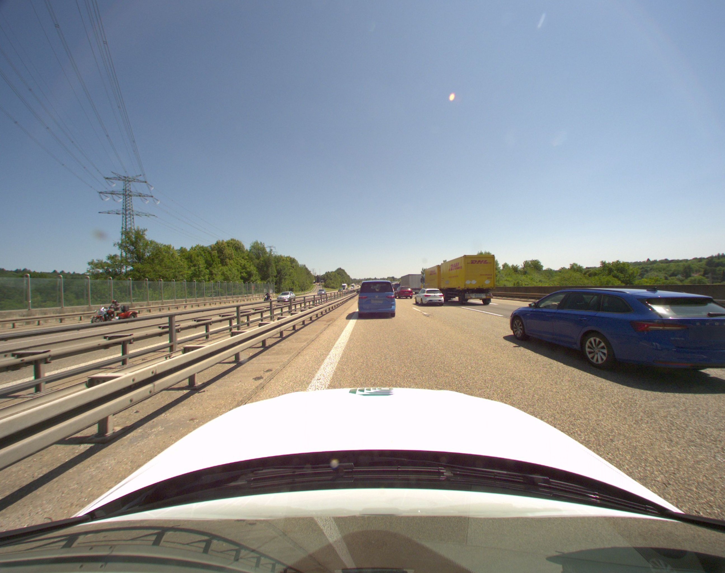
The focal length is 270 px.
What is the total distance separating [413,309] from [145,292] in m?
29.1

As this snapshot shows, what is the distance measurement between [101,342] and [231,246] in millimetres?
76946

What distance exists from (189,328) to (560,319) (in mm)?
9451

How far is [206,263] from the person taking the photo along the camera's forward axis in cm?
6407

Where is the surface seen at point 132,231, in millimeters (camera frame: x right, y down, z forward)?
(-48527, -10920, 55994)

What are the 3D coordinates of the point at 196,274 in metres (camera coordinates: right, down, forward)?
(-33.02, -1.98, 52.37)

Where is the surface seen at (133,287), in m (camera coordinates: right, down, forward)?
(-23.88, 0.22, 27.67)

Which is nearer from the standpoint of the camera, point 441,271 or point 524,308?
point 524,308

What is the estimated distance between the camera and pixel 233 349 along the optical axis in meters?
4.51

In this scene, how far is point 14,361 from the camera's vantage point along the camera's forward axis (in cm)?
359

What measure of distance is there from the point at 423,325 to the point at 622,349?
244 inches

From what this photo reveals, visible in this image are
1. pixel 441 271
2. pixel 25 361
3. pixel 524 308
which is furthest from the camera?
pixel 441 271

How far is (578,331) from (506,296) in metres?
30.2

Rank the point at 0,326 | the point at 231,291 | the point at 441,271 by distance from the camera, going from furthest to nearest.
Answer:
the point at 231,291 > the point at 441,271 > the point at 0,326

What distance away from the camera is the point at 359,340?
7.73 meters

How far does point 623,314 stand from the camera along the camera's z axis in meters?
4.57

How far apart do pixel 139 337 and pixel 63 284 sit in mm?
24814

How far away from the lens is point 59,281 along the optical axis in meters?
21.2

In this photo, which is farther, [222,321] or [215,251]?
[215,251]

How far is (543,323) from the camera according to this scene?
655 centimetres

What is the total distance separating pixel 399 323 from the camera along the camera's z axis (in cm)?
1131

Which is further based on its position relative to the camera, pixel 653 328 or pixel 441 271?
pixel 441 271

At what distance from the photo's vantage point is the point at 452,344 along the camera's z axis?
22.8ft
